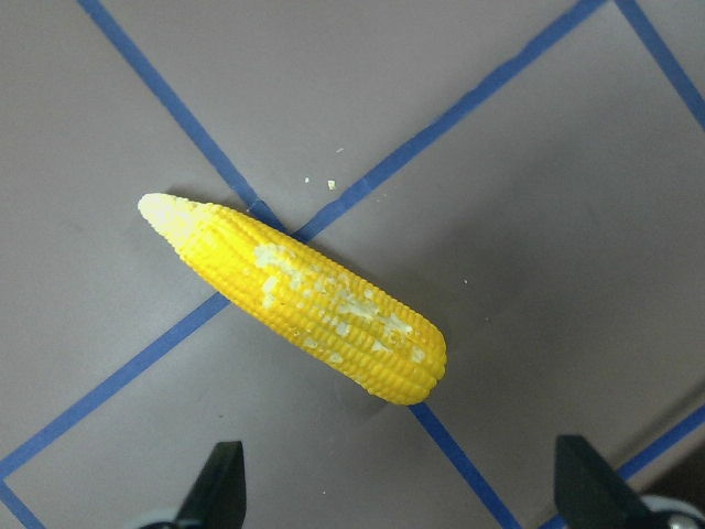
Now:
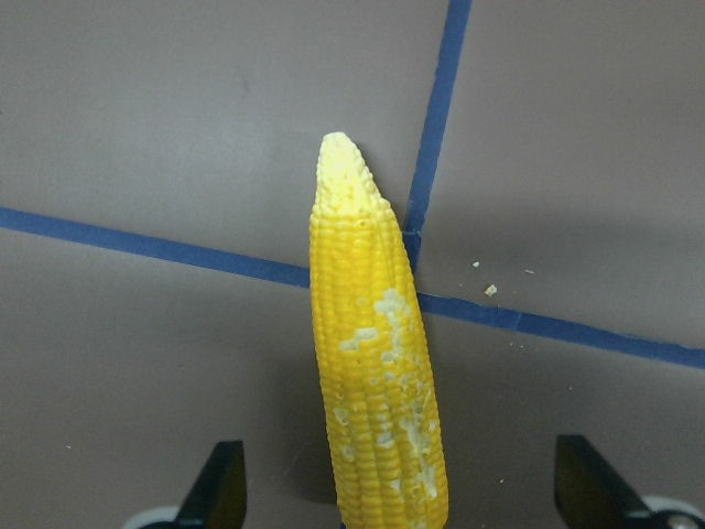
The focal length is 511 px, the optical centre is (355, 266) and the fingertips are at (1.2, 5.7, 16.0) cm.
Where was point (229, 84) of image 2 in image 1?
[68, 236]
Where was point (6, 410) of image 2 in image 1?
out of view
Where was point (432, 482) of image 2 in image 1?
[402, 323]
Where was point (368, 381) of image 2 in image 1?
[298, 308]
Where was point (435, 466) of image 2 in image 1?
[395, 313]
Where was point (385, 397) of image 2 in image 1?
[316, 306]
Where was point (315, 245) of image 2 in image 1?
[195, 269]
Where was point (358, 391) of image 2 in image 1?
[301, 319]
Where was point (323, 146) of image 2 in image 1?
[142, 213]
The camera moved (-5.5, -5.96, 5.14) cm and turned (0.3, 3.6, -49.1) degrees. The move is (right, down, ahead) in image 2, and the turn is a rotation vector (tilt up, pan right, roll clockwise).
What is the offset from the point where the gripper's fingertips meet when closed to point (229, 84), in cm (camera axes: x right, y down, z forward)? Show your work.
Same point in image 1: (68, 236)
Lens distortion: small
Without the rotation = (68, 236) rotated by (-0.3, -3.6, 49.1) degrees = (155, 11)
Shift in x = 155 - 229 = -74 px
Pixels from centre = 155 - 355 = -200 px
Depth = (focal length * move right - pixels from centre * move ahead) / shift = (511 * (-5.5) - (-200) * 5.14) / (-74) = (-2810.5 - (-1028)) / (-74) = -1782.5 / (-74) = 24.1 cm
Right of the camera = (x - centre x) * depth / focal length = (229 - 355) * 24.1 / 511 = -5.9 cm
Down from the camera = (y - centre y) * depth / focal length = (84 - 266) * 24.1 / 511 = -8.6 cm
From the fingertips = (right, down, depth) - fingertips = (-5.9, -8.6, 24.1) - (1.2, 5.7, 16.0) = (-7.1, -14.3, 8.1) cm
Would the fingertips close on that exact spot? no
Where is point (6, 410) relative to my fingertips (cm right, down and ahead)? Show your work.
Same point in image 1: out of view, so can't triangulate
Depth by eye ≈ 26.1 cm
Right of the camera = (x - centre x) * depth / focal length = (6 - 355) * 26.1 / 511 = -17.8 cm
Down from the camera = (y - centre y) * depth / focal length = (410 - 266) * 26.1 / 511 = 7.4 cm
From the fingertips = (right, down, depth) - fingertips = (-17.8, 7.4, 26.1) - (1.2, 5.7, 16.0) = (-19.0, 1.7, 10.1) cm
Would the fingertips close on that exact spot? no
